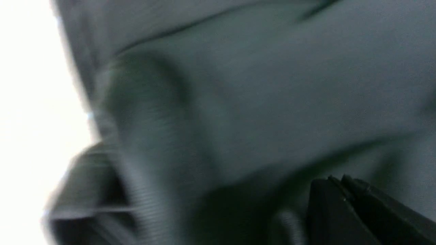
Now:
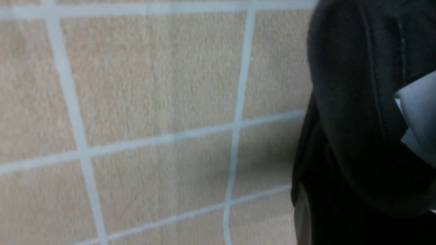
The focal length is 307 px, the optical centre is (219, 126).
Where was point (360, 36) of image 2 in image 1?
out of view
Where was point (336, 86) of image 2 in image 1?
out of view
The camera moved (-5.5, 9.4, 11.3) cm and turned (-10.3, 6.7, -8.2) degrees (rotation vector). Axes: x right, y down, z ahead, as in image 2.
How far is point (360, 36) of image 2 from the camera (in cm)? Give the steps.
Same point in image 1: out of view, so can't triangulate
Depth by eye ≈ 10.4 cm
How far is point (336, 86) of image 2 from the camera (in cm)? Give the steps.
Same point in image 1: out of view, so can't triangulate
Depth by eye ≈ 10.9 cm
